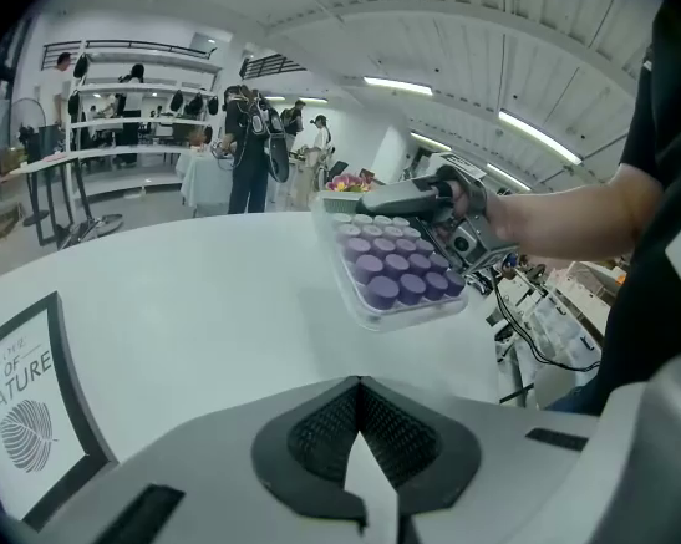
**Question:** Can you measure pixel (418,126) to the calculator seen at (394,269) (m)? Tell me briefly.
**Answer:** Approximately 5.96 m.

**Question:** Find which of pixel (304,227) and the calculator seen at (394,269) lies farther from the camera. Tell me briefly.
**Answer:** Pixel (304,227) is the farther one.

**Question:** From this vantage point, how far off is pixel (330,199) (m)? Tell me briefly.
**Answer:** Pixel (330,199) sits about 0.18 m away.

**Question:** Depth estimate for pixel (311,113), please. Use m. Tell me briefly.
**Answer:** It's roughly 4.57 m from the lens.

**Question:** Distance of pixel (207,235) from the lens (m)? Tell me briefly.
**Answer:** That's 0.29 m.

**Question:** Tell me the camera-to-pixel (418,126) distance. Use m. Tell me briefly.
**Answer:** Looks like 4.12 m.

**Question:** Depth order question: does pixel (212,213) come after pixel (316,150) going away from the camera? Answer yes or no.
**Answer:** No.

